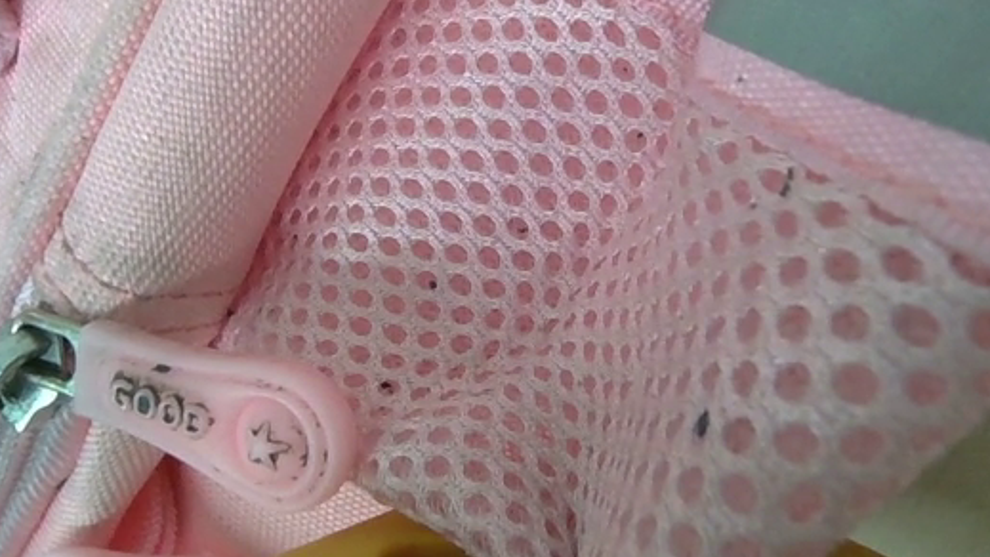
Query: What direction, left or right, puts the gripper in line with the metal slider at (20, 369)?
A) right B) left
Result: B
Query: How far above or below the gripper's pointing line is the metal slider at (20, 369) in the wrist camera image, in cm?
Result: Up 1.9 centimeters
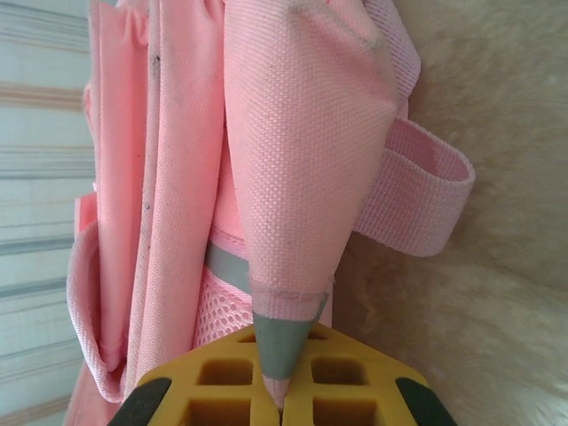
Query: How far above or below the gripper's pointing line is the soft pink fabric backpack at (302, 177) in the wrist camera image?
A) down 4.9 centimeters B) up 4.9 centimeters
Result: B
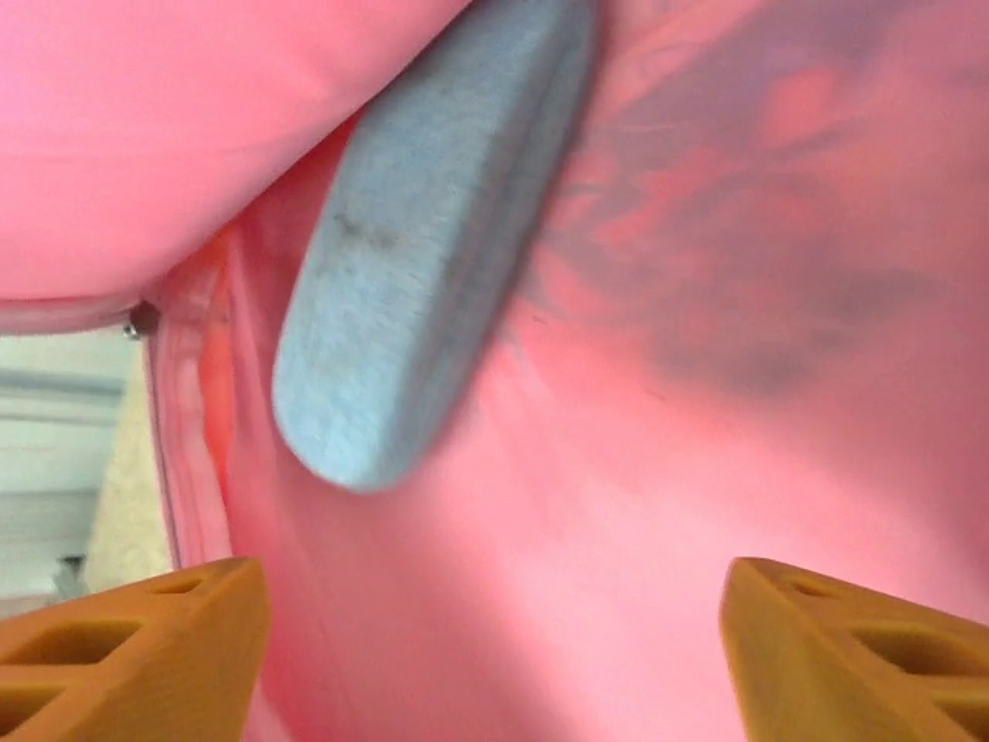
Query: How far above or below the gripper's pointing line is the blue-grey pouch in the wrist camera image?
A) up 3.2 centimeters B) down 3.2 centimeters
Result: A
